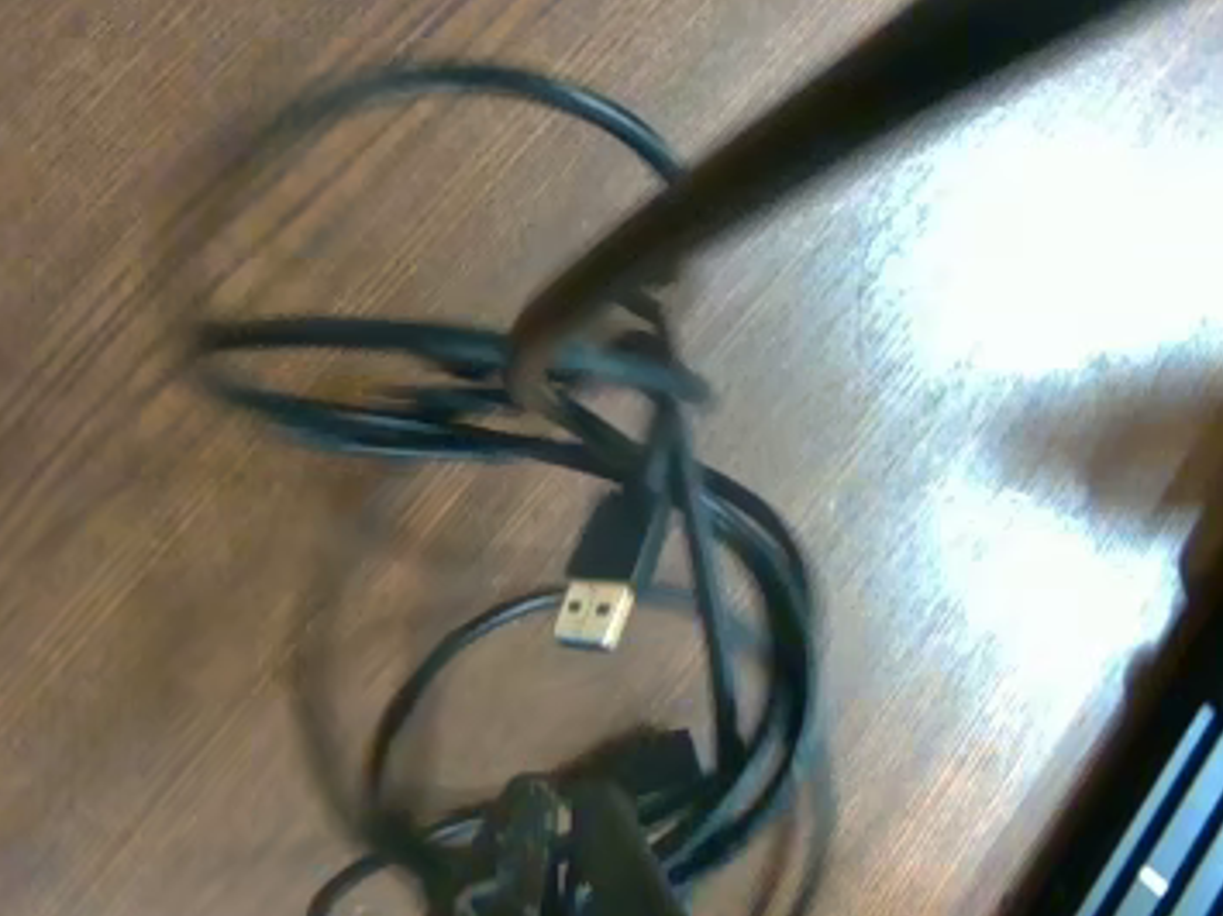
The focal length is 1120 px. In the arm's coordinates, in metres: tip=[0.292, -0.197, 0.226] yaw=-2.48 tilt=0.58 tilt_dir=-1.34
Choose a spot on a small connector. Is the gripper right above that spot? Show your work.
Small connector: pixel (618, 525)
Going straight down, the gripper lands at: (363, 603)
Offset right in the image ≈ 0.077 m
Offset up in the image ≈ 0.022 m
Image right, in the arm's axes = (cos(yaw), sin(yaw)) = (cos(-2.48), sin(-2.48)) = (-0.789, -0.614)
Image up, in the arm's axes = (-sin(yaw), cos(yaw)) = (0.614, -0.789)
Move = offset right × image right + offset up × image up = 0.077 × (-0.789, -0.614) + 0.022 × (0.614, -0.789) = (-0.047, -0.065) m
Target = tip + move = (0.292, -0.197) + (-0.047, -0.065) = (0.245, -0.262) m
Distance to move = √((-0.047)² + (-0.065)²) = 0.080 m
Lined up (within 0.02 m)? 0.080 ≥ 0.02, so no
